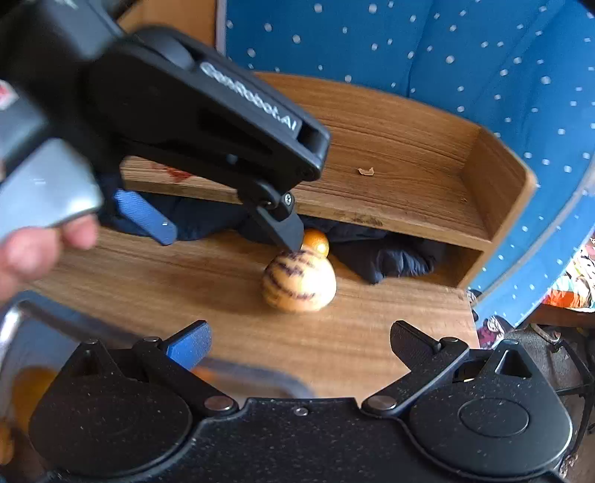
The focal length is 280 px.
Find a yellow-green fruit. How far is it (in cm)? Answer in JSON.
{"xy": [298, 281], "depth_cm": 18.2}
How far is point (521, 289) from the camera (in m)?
0.30
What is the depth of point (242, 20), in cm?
18.8
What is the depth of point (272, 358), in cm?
18.6
